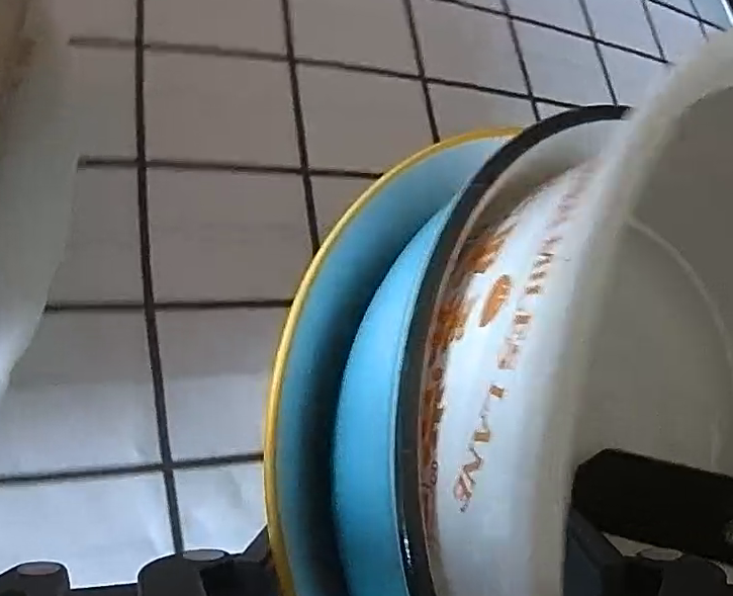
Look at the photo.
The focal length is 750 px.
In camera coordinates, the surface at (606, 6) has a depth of 322 mm.
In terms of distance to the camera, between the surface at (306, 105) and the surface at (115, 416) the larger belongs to the surface at (306, 105).
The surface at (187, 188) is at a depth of 197 mm.
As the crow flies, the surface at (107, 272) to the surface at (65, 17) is 81 mm.
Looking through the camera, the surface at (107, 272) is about 179 mm away.
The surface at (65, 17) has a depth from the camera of 197 mm.
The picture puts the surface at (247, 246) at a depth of 199 mm.
